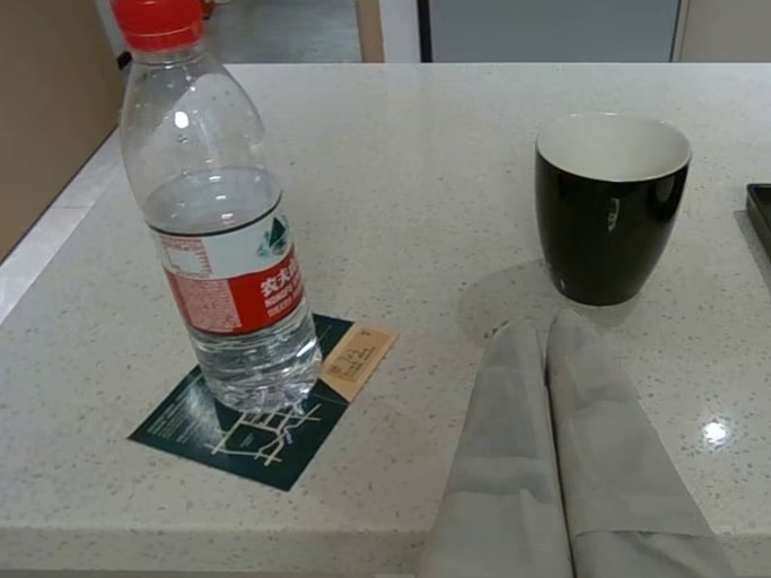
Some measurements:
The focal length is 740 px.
Report the longest visible dimension of the mug at <612, 156>. I need it in m.
0.121 m

the mug at <612, 156> how wide
I need it in m.
0.080 m

Which has the lower depth value, the bottle at <190, 125> or the mug at <612, 156>?
the bottle

